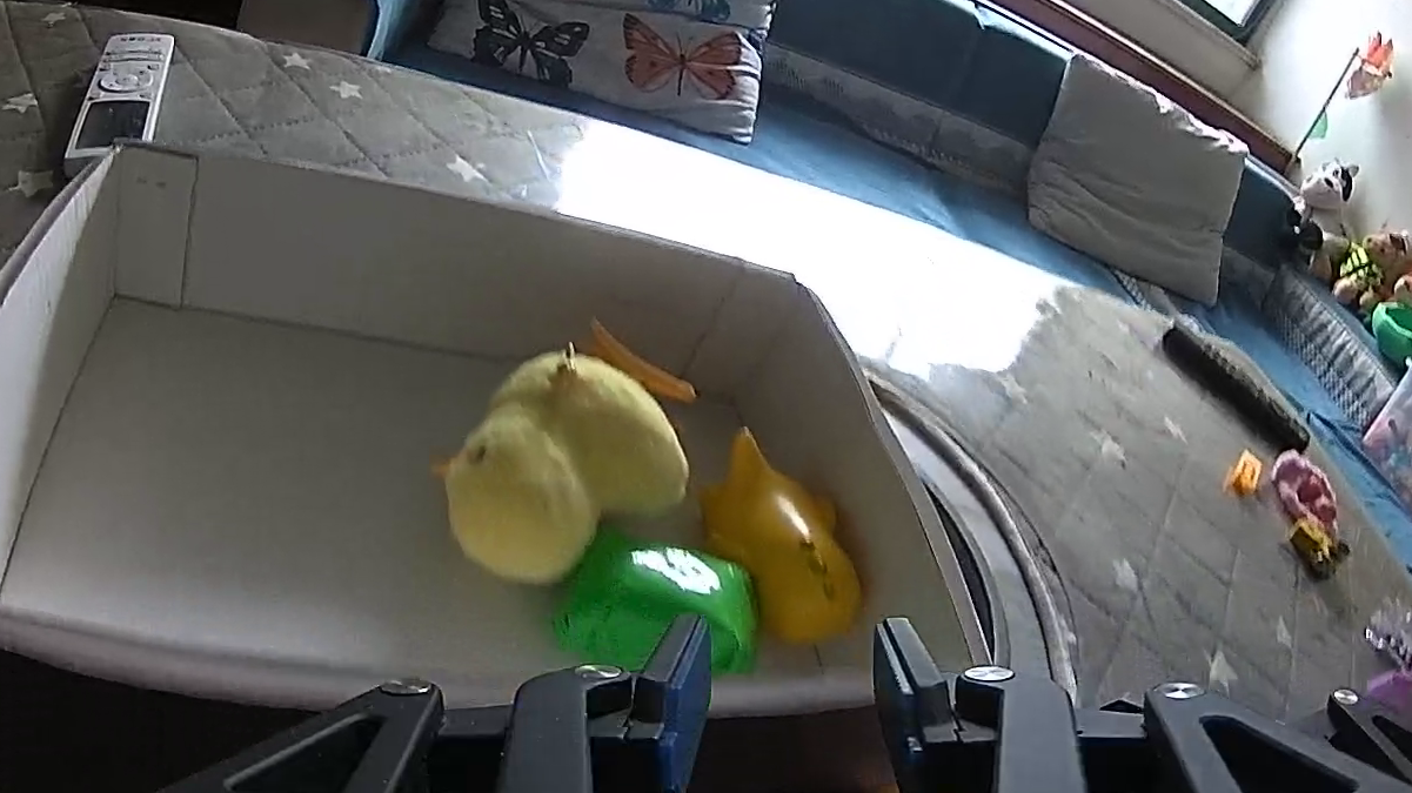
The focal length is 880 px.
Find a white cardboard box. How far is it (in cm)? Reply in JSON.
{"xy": [410, 212], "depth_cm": 28.5}
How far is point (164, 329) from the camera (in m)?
0.264
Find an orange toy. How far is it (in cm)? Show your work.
Location: (787, 539)
Edge pixels: (727, 462), (845, 634)
Size in pixels = √((845 - 727)² + (634 - 462)²) = 209 px
Actual size ≈ 7.3 cm
Distance from the camera = focal length · actual size / size in pixels = 880 · 7.3 / 209 = 30.7 cm
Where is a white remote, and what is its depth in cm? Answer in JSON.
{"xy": [118, 103], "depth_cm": 33.2}
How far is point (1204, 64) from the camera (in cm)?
265.5
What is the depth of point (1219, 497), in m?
0.546
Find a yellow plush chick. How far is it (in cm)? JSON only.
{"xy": [563, 469], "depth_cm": 25.0}
